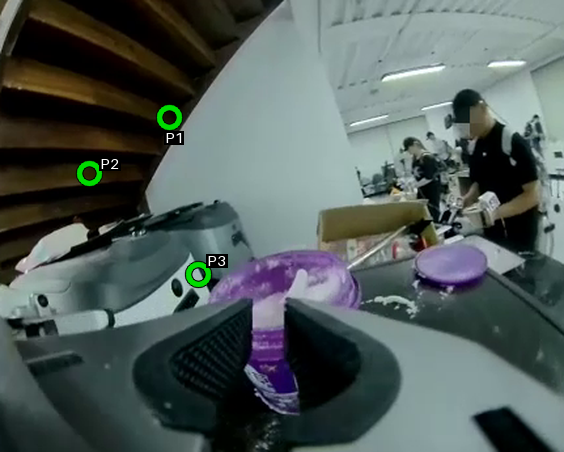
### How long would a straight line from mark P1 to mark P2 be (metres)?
0.699

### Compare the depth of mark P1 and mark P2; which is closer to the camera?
mark P2

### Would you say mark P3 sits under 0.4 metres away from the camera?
Nope.

